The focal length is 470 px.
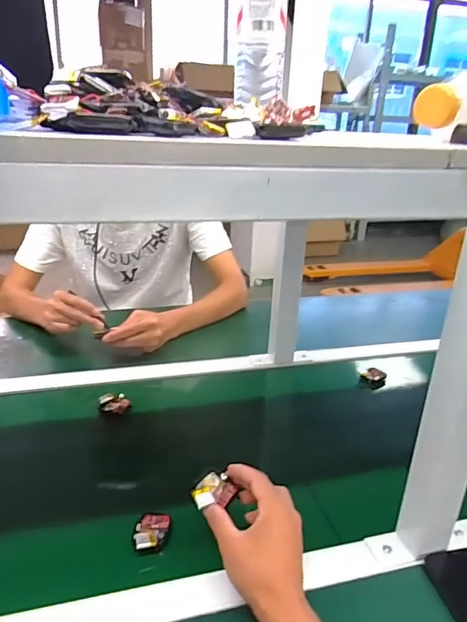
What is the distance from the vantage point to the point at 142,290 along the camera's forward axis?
1.154m

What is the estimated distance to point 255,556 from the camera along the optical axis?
1.352 ft

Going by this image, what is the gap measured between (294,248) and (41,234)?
58.7 centimetres

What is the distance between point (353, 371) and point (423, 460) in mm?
377

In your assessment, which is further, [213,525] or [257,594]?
[213,525]

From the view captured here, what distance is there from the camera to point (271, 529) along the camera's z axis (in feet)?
1.393

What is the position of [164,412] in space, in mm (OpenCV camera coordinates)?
(-157, 231, 1075)

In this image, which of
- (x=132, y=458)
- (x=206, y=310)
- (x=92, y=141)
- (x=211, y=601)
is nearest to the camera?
(x=92, y=141)

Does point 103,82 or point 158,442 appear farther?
point 158,442

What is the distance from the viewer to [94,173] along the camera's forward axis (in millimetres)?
302

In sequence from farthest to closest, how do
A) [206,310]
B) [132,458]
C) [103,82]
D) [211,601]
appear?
[132,458], [206,310], [211,601], [103,82]

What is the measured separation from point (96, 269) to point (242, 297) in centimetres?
35.1

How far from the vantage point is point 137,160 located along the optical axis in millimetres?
321

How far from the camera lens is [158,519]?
52.9cm

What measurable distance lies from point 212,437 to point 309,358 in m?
0.303

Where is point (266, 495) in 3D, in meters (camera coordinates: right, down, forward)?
(0.032, 0.179, 0.455)

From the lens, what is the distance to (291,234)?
785 mm

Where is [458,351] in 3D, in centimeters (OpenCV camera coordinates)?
(20.1, 3.6, 42.2)

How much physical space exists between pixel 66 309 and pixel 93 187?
23.03 inches

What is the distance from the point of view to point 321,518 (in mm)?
563

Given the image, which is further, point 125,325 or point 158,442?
point 158,442

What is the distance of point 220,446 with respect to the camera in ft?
3.374

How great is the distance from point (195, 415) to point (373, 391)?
0.414 meters
